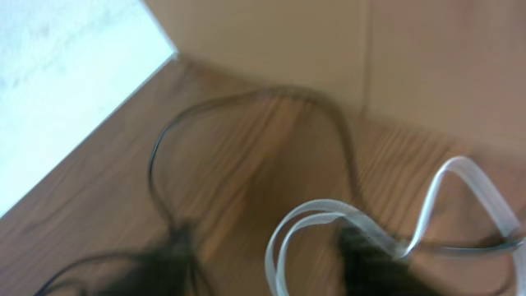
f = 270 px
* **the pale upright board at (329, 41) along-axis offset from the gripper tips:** 0.236 metres
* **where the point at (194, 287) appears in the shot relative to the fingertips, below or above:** Below
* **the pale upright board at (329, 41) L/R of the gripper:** Right
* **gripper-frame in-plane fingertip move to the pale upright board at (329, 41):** Right 0.073 metres, up 0.056 metres
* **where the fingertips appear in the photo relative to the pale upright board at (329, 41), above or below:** Below
